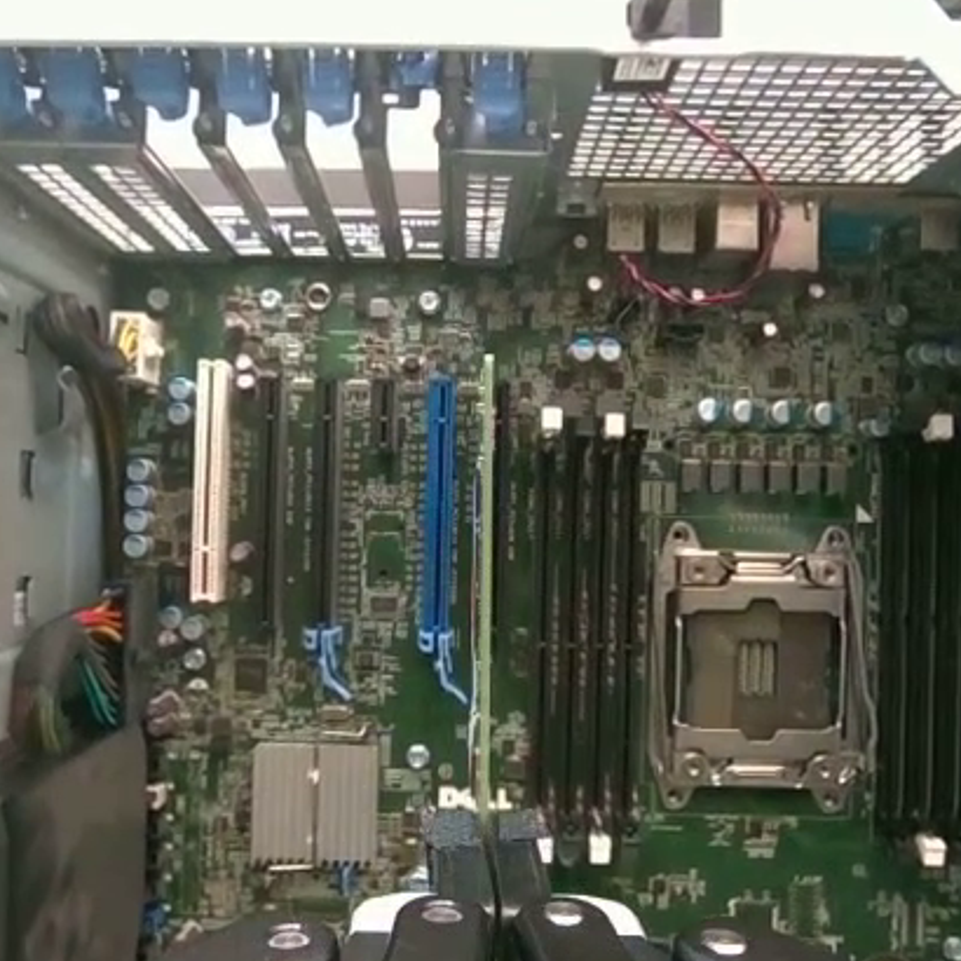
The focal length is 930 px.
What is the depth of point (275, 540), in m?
0.33
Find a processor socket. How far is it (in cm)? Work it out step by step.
Position in the image: (753, 650)
Edge pixels: (756, 785), (759, 550)
Size in the image = sqrt((759 - 756)^2 + (785 - 550)^2) = 235 px
True size ≈ 8.3 cm
Distance = focal length * true size / size in the image = 930 * 8.3 / 235 = 32.8 cm
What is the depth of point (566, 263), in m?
0.34
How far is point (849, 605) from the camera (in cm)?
32.9
